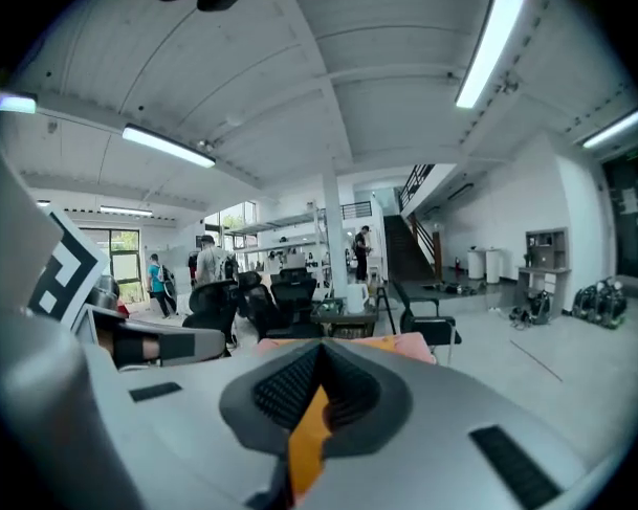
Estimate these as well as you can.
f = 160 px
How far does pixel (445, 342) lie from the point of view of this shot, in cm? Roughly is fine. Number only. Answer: 91
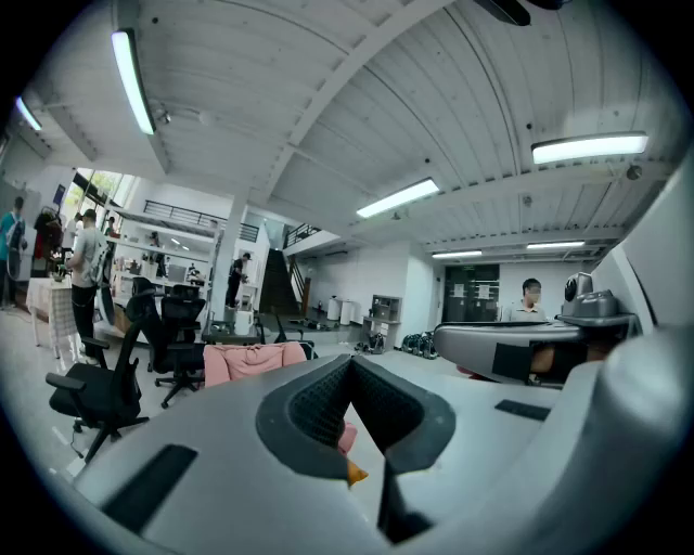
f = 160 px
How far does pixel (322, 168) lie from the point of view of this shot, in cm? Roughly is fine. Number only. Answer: 193
